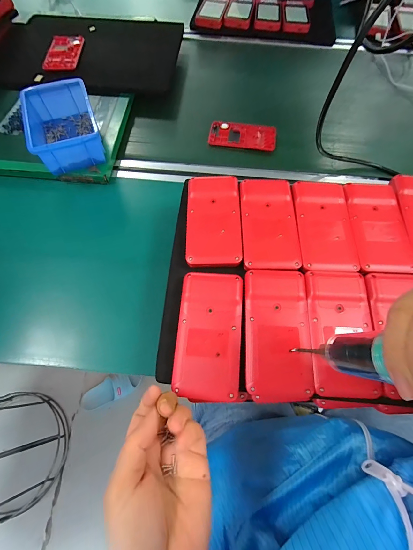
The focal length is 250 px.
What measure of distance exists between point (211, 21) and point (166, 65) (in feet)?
0.660

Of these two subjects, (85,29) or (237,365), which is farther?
(85,29)

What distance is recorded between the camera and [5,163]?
0.406 meters

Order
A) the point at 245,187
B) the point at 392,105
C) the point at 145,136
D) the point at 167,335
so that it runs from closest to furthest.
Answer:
the point at 167,335 → the point at 245,187 → the point at 145,136 → the point at 392,105

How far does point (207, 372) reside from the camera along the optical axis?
23.2cm

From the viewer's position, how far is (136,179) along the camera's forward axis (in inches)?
16.74

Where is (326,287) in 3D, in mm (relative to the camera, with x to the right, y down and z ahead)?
(123, 13, 255)

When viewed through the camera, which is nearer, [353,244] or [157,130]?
[353,244]

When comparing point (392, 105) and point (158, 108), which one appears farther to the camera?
point (392, 105)

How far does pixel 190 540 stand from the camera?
6.33 inches

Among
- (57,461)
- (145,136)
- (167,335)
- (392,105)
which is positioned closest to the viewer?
(167,335)

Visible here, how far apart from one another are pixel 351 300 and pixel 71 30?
79.1 centimetres

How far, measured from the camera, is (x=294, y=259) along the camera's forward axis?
267 mm

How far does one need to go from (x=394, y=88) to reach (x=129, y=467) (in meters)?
0.827

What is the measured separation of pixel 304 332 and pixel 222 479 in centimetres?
22.0

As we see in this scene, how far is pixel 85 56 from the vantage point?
0.509 m

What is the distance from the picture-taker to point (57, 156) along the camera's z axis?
14.39 inches

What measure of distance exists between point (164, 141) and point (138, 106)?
91 mm

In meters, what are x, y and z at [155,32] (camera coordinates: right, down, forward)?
(-0.114, -0.547, 0.563)

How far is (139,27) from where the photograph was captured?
57.4cm

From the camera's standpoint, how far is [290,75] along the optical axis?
0.658 m

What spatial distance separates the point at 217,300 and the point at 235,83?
735 mm

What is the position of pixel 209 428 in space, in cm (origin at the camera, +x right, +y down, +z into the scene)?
(0.6, 25.7, 41.7)
